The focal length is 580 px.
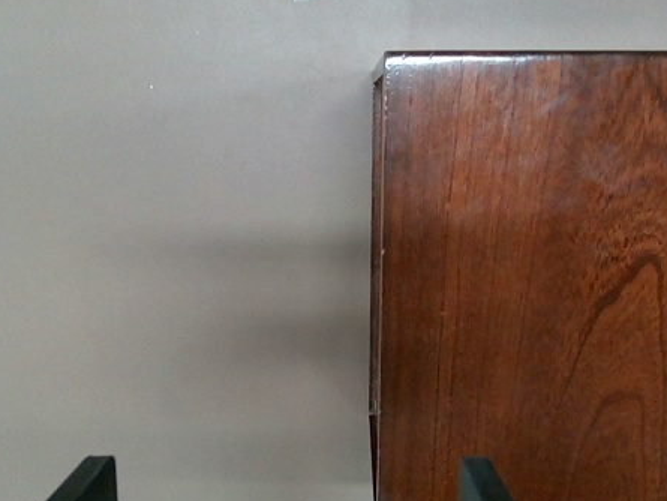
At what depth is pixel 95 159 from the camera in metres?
0.540

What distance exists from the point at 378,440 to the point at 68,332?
1.191 ft

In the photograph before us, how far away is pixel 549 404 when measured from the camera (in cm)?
36.5

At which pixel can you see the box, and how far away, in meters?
(583, 305), 0.349 meters

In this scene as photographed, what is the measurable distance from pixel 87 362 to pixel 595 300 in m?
0.483

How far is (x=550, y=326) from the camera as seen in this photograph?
35.3 cm

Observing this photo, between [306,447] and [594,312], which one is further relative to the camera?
[306,447]

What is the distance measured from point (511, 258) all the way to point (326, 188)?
23.7 centimetres

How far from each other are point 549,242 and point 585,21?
10.65 inches

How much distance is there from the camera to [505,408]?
1.203 feet

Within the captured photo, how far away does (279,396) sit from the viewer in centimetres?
59.5

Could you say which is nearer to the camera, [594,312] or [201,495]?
[594,312]

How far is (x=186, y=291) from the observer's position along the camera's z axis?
1.868ft

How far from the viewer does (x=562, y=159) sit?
328 mm

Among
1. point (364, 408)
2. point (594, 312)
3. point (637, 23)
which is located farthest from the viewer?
point (364, 408)

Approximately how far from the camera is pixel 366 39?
511 millimetres

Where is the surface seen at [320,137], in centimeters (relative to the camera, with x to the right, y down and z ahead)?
(-1.3, -10.3, 53.1)

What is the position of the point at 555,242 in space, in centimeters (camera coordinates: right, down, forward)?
(12.9, -0.5, 34.0)
